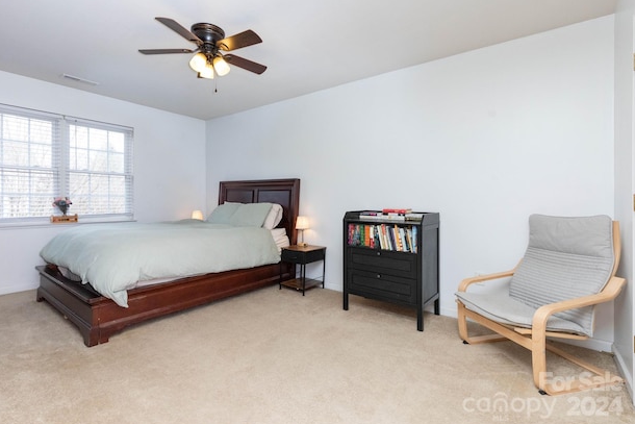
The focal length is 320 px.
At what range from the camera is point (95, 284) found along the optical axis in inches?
96.9

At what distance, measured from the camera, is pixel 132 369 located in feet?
6.83

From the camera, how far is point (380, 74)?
3.63 meters

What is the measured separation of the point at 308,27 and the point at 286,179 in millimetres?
2182

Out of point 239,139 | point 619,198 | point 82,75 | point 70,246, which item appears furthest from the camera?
point 239,139

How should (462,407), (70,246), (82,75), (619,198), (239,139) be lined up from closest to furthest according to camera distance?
(462,407), (619,198), (70,246), (82,75), (239,139)

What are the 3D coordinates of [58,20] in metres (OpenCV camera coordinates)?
(-2.11, -1.56, 2.55)

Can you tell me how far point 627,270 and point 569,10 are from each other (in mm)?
1919

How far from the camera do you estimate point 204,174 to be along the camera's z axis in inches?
229

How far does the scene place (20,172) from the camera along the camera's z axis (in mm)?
3852

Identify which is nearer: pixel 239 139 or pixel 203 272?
pixel 203 272

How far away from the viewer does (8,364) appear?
2110mm

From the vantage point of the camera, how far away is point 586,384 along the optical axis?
6.35ft

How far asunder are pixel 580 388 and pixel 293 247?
9.58 ft

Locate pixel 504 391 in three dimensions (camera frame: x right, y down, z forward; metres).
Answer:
(1.09, 1.05, 1.87)

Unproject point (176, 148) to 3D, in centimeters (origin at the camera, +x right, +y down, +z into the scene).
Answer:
(-240, -108, 535)

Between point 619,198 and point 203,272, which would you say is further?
point 203,272

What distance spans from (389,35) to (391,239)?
181 cm

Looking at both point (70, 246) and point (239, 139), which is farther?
point (239, 139)

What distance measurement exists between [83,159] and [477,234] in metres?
5.04

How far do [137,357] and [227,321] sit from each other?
0.83 metres

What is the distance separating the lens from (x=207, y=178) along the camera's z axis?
19.0 ft

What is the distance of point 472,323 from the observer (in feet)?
9.73
